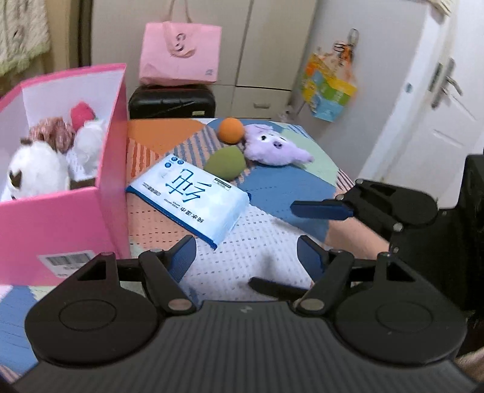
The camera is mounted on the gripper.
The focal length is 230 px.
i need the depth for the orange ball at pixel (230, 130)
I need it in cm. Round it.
~34 cm
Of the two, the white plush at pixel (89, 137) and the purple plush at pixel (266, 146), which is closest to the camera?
The white plush
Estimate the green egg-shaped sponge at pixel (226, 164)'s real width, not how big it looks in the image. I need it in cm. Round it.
~4 cm
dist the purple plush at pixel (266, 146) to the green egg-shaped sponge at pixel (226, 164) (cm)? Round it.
~7 cm
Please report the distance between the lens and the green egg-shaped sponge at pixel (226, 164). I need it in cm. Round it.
~27 cm
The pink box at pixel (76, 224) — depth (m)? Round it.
~0.10 m
